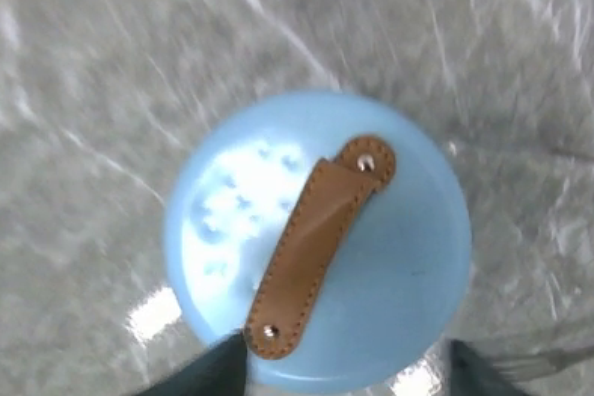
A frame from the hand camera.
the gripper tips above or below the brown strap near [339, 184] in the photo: below
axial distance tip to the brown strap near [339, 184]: 57 millimetres
